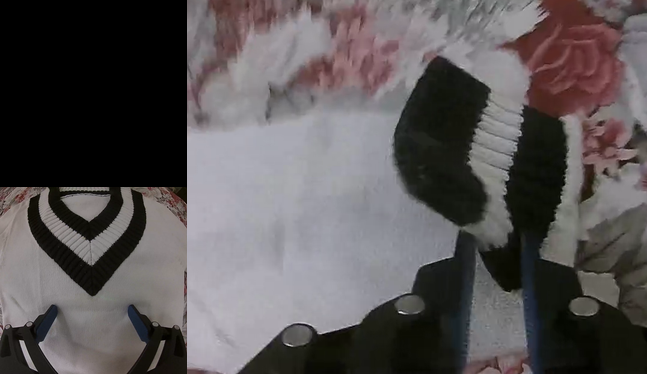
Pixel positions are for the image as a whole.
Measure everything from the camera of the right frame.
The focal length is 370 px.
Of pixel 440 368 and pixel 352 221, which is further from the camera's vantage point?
pixel 352 221

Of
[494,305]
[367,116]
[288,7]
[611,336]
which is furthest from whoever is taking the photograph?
[288,7]

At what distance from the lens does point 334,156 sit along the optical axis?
15.5 centimetres

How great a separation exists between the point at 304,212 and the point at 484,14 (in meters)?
0.128

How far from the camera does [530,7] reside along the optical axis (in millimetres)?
167

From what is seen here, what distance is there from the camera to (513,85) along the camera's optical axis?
15.4cm

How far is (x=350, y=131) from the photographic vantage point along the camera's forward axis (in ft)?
0.518

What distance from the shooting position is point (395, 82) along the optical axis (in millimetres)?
164

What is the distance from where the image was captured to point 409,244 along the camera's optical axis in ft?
0.443

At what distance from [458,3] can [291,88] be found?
97 mm

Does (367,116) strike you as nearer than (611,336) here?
No

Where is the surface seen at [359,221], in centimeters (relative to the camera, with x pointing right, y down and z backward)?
(-2.3, 1.4, -14.2)

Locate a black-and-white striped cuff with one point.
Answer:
[489, 153]

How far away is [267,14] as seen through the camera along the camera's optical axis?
20.3cm

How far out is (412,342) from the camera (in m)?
0.075

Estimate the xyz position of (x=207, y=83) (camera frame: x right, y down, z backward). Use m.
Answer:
(-0.130, -0.055, -0.191)

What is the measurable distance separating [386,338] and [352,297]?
0.059 meters
